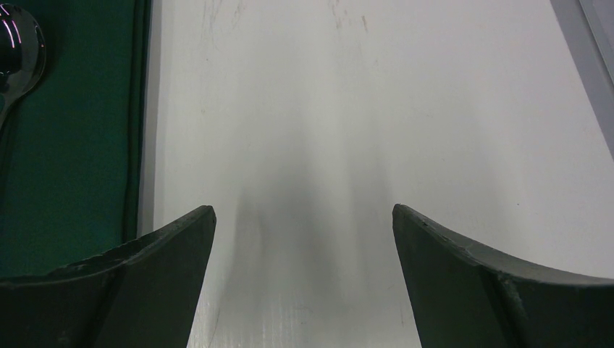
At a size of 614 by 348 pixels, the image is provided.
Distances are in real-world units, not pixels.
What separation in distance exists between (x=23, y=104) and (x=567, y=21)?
0.390m

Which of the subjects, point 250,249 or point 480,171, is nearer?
point 250,249

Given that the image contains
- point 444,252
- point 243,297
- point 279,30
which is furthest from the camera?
point 279,30

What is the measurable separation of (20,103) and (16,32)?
4.0cm

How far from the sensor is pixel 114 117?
0.603 feet

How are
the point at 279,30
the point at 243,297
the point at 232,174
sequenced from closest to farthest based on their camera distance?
the point at 243,297, the point at 232,174, the point at 279,30

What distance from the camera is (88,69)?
19.3 centimetres

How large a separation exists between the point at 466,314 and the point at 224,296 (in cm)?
12.4

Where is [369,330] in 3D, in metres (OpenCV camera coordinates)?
(0.034, 0.083, 0.165)

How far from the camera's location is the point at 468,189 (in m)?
0.192

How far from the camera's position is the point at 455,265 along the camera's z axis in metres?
0.087

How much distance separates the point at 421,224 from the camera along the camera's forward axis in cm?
11.3

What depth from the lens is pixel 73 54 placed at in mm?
196

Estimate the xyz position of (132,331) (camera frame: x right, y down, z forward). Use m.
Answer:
(-0.044, 0.040, 0.079)

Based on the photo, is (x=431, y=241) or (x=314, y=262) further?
(x=314, y=262)

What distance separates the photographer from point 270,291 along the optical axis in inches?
6.64

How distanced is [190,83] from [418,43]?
0.528 ft

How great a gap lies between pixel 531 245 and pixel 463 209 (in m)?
0.044

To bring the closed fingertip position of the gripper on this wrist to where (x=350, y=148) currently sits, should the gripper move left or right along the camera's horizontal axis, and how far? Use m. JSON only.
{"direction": "right", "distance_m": 0.030}

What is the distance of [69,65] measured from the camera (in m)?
0.194

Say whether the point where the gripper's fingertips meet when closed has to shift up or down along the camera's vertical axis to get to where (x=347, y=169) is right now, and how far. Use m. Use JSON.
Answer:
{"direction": "up", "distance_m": 0.020}

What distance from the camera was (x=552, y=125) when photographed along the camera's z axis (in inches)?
8.23

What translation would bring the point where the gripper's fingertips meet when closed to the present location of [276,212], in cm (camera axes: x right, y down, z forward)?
(-1.5, 0.5, 3.2)

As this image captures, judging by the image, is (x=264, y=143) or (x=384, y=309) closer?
(x=384, y=309)

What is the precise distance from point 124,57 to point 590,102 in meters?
0.318

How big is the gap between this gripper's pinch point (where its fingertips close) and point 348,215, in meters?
0.044

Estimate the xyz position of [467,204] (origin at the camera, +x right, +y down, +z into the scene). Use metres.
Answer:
(0.098, 0.018, 0.189)
